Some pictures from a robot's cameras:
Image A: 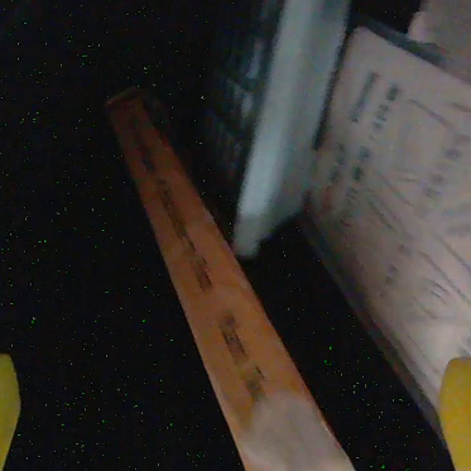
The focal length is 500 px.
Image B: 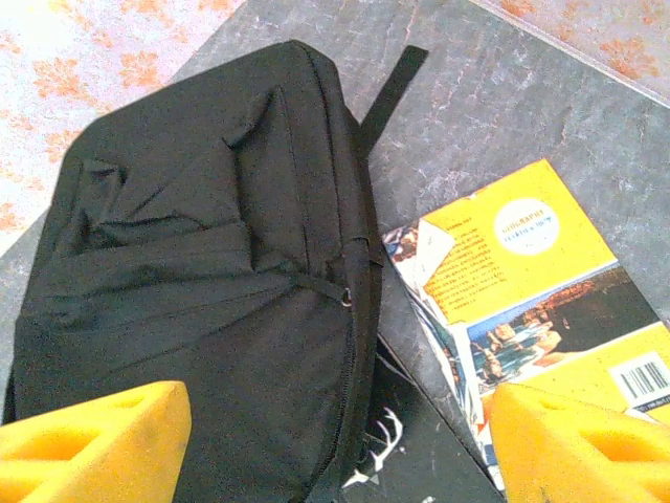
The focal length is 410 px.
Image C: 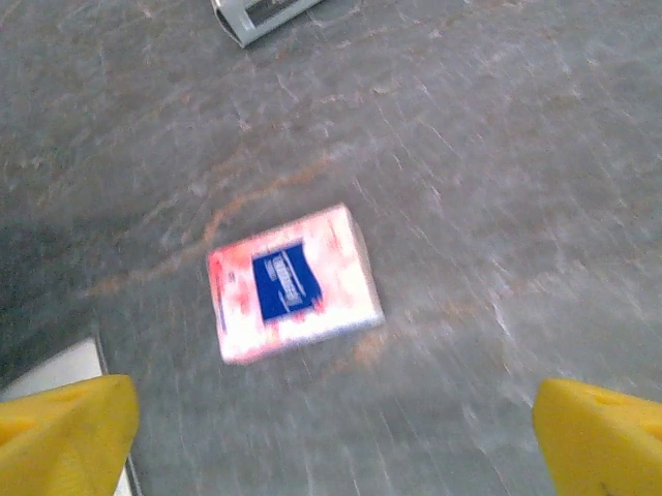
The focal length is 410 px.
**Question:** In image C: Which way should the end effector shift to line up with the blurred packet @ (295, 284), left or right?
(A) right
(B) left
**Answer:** B

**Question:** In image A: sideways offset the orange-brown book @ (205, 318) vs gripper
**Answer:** 0.006 m to the left

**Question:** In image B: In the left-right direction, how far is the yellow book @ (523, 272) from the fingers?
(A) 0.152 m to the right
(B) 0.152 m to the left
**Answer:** A

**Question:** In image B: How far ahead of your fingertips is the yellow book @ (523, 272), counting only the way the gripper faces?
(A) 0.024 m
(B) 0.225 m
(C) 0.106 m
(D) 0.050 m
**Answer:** B

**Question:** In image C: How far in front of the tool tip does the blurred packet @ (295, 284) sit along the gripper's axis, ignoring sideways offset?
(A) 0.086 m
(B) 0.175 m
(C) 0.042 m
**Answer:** A

